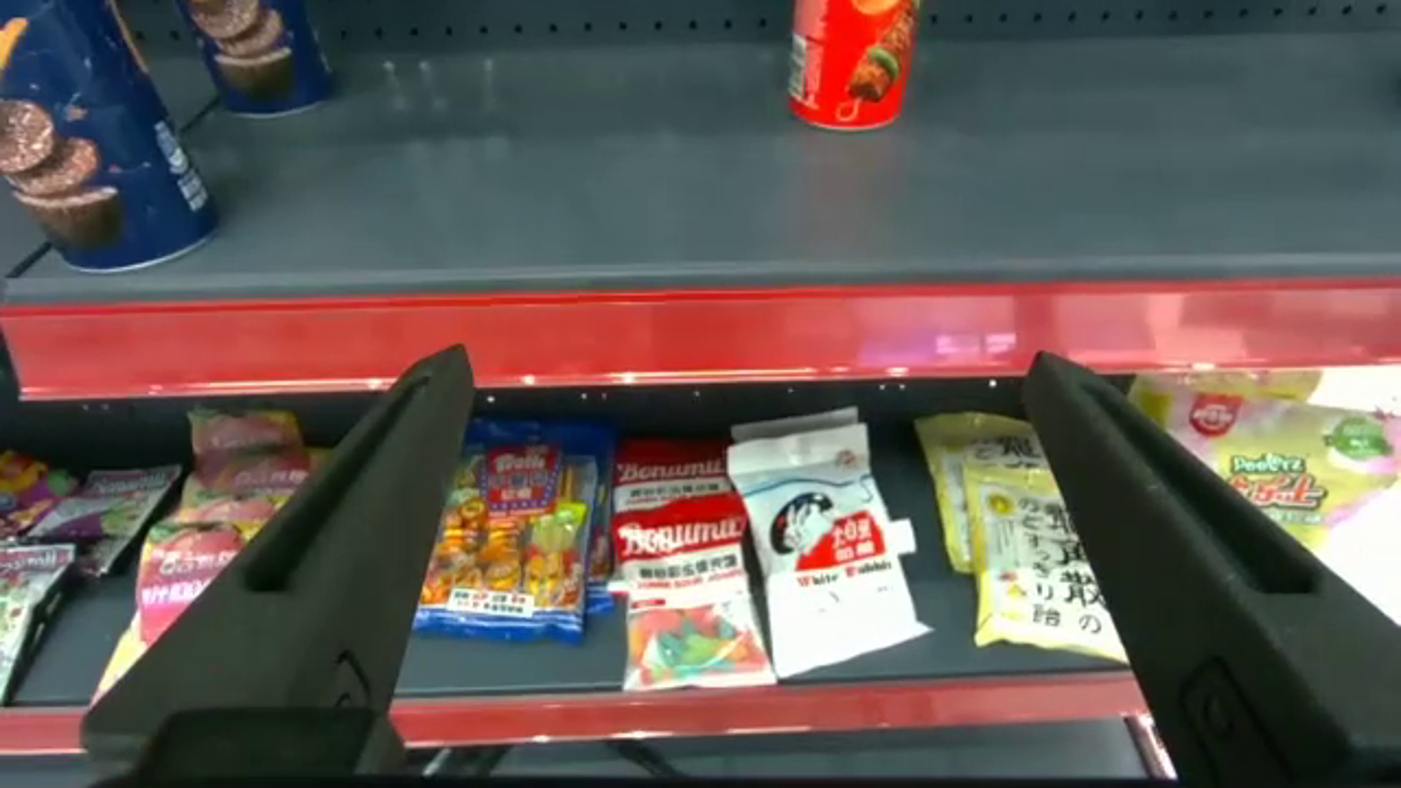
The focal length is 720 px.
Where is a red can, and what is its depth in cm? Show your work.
Pixel: (854, 33)
Opposite edges: (793, 65), (909, 65)
Size in the image = 909 - 793 = 116 px
Real size: about 6.4 cm
Distance from the camera = focal length * real size / size in the image = 720 * 6.4 / 116 = 39.7 cm
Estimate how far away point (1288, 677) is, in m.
0.071
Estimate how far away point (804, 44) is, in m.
0.399
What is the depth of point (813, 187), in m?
0.363
